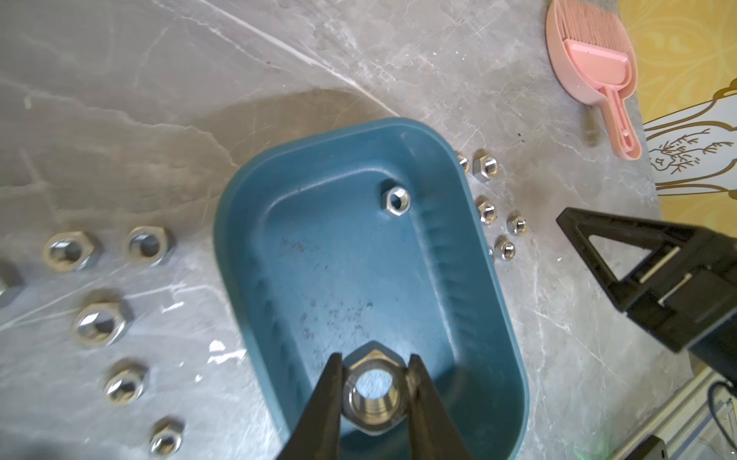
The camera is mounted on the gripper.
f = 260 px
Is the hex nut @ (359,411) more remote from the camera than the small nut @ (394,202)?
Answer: No
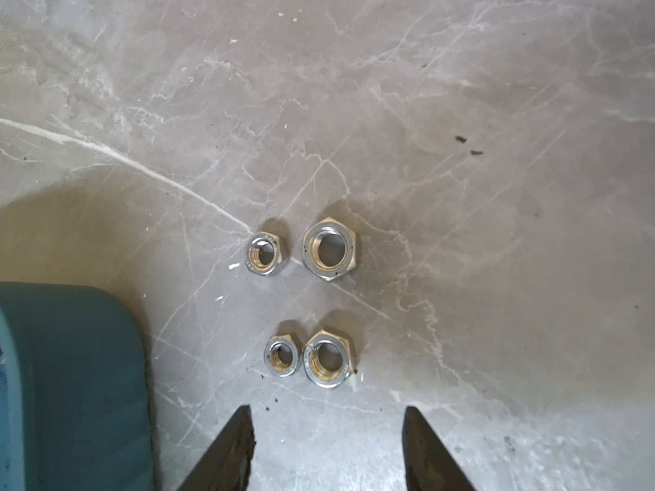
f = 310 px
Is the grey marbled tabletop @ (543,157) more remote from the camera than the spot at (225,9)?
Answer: No
